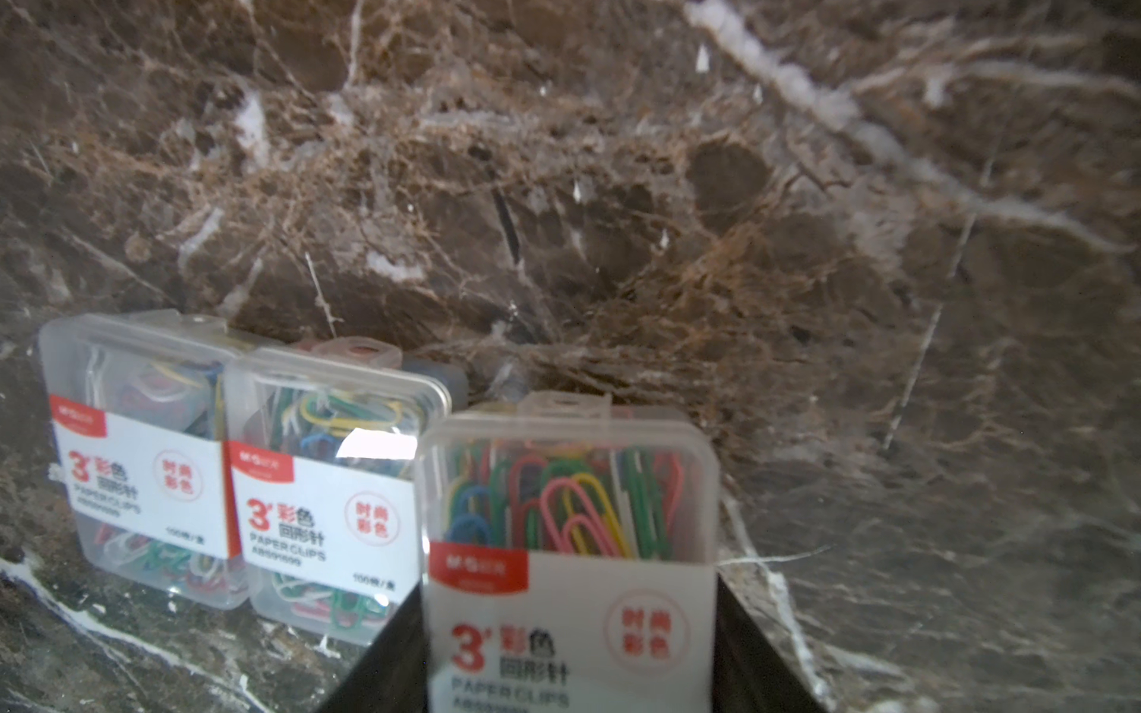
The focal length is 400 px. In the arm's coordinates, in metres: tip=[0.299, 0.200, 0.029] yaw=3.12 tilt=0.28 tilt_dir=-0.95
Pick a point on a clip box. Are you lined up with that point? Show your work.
Clip box: pixel (567, 524)
Going straight down, the gripper lands at: (581, 530)
Error right in the image ≈ 0.003 m
Error up in the image ≈ 0.032 m
Image right, in the arm's axes = (cos(yaw), sin(yaw)) = (cos(3.12), sin(3.12)) = (-1.000, 0.022)
Image up, in the arm's axes = (-sin(yaw), cos(yaw)) = (-0.022, -1.000)
Move = error right · image right + error up · image up = 0.003 · (-1.000, 0.022) + 0.032 · (-0.022, -1.000) = (-0.004, -0.032) m
Target = tip + move = (0.299, 0.200) + (-0.004, -0.032) = (0.295, 0.168) m
Length of the move = √((-0.004)² + (-0.032)²) = 0.032 m
Lined up (within 0.02 m)? 0.032 ≥ 0.02, so no
